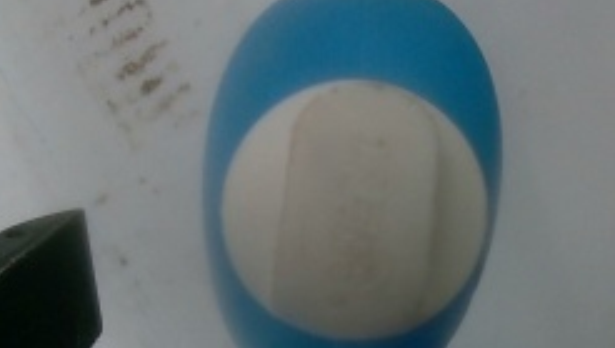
Could you estimate how far the spot at [566, 1] is from the camera?
=> 0.238 metres
I want to know how far the spot at [246, 61] is from the camera.
=> 0.239 metres
How far away from the viewer does the spot at [31, 101] sit?
=> 0.257 metres
